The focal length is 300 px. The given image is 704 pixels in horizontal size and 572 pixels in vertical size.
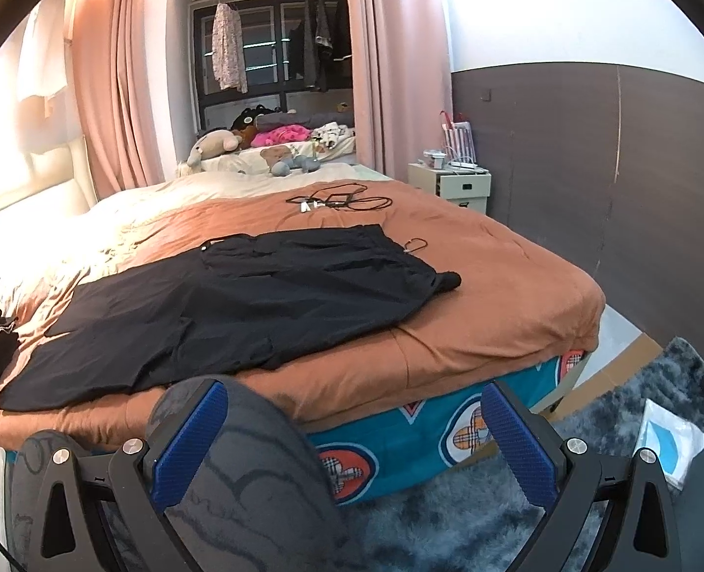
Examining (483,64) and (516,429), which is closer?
(516,429)

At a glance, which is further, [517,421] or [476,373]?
[476,373]

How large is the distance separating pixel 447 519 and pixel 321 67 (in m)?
2.495

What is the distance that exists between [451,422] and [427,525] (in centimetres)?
25.8

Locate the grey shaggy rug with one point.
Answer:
(455, 518)

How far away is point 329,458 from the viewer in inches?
14.15

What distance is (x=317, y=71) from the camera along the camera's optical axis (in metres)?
1.823

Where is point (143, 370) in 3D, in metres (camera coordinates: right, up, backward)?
(-0.250, -0.099, -0.299)

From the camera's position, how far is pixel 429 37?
1527mm

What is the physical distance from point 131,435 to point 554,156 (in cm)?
186.7

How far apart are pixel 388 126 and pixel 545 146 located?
3.169ft

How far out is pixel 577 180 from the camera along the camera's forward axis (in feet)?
3.829

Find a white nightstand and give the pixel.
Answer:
(450, 184)

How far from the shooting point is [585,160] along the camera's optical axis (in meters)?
1.087

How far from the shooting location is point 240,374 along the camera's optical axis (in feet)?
1.020

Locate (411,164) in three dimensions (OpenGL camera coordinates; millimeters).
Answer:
(385, 796, -1887)

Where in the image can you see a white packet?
(670,443)

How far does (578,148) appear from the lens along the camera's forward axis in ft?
3.633

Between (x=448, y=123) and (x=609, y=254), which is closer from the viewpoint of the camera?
(x=609, y=254)

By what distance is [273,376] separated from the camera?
0.310 meters
